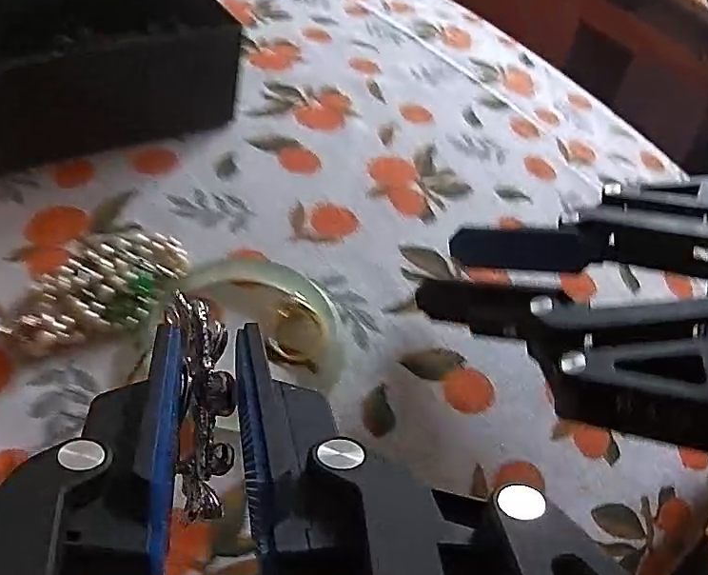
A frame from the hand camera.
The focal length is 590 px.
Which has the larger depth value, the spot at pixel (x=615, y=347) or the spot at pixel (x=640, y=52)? The spot at pixel (x=640, y=52).
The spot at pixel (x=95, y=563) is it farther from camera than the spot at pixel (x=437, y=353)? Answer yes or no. No.
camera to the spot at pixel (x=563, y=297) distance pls About 18.0 centimetres.
